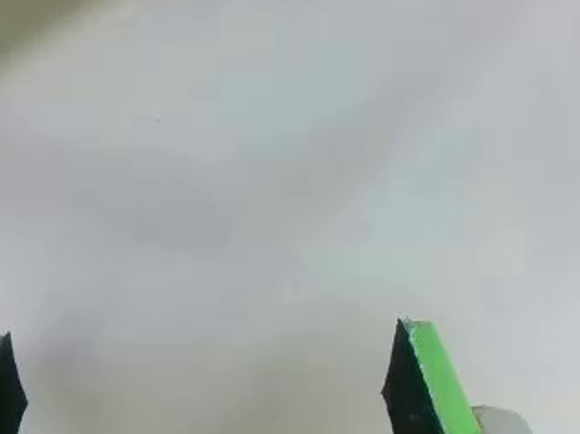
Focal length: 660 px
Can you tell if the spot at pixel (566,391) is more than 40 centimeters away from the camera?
No.
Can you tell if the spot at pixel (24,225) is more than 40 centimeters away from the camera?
No.
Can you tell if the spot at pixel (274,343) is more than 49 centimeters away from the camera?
No.
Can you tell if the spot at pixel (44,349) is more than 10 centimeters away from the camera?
Yes.
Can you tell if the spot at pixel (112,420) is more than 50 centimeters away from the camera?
No.
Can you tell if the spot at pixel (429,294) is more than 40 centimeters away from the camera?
No.
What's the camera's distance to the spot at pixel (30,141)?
23.6 centimeters.
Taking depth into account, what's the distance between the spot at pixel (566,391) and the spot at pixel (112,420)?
17.5 centimeters.
